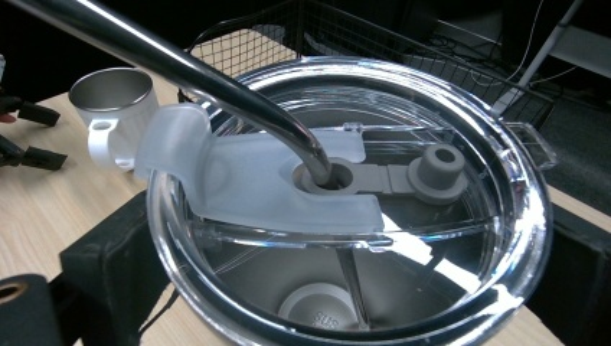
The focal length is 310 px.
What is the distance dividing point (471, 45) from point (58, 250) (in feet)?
7.835

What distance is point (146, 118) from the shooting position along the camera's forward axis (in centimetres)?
35.7

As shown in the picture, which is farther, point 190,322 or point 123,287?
point 190,322

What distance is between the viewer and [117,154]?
36.7 centimetres

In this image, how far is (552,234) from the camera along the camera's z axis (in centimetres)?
6.7

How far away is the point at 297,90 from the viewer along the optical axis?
11.1 centimetres

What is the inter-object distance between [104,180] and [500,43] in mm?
2256

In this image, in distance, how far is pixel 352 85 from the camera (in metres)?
0.110

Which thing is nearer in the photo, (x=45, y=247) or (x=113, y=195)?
(x=45, y=247)

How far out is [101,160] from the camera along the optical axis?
1.065ft

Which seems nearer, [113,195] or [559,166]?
[113,195]

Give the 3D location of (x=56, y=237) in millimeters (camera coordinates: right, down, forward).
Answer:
(-268, 70, 336)

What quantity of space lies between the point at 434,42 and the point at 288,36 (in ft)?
3.434

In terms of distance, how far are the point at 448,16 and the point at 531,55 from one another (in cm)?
59.3

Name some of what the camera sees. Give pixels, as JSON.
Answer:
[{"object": "bent metal straw", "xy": [215, 80]}]

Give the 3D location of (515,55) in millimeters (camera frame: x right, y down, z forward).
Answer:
(1235, -689, 1826)

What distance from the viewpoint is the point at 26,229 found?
33.9 centimetres

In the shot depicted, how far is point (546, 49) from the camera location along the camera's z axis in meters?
1.557
